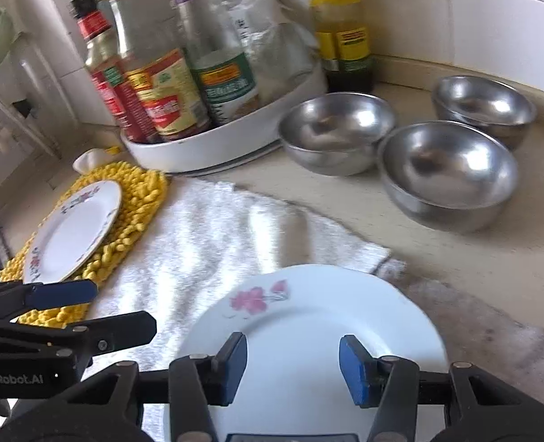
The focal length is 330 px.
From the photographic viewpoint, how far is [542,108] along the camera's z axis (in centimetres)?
30.3

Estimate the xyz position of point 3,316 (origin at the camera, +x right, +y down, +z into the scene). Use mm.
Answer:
(-181, 56, 163)

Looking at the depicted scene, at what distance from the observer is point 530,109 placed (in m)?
0.25

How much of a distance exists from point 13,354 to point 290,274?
0.17 m

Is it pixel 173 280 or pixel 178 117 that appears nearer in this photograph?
pixel 173 280

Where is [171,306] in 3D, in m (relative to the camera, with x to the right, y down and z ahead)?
(-0.083, 0.068, 0.262)

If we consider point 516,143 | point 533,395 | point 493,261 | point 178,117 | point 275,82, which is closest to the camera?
point 533,395

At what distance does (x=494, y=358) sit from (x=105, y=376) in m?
0.21

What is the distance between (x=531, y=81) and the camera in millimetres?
302

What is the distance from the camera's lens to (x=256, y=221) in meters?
0.30

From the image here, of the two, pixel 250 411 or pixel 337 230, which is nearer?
pixel 250 411

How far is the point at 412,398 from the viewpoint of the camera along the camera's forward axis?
0.07m

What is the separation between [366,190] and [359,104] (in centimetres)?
9.9

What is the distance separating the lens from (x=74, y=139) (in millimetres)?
542

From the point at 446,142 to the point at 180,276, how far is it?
10.29 inches

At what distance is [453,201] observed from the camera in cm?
24.3

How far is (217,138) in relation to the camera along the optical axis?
13.73 inches

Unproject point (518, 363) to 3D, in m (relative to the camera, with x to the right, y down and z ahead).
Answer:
(0.157, 0.086, 0.155)

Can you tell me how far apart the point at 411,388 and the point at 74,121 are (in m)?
0.63

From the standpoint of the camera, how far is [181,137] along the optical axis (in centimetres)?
36.1

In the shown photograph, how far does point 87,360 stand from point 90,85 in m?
0.50

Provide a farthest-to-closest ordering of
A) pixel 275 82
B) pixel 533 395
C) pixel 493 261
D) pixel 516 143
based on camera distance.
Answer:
1. pixel 275 82
2. pixel 516 143
3. pixel 493 261
4. pixel 533 395

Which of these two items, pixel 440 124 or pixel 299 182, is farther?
pixel 299 182
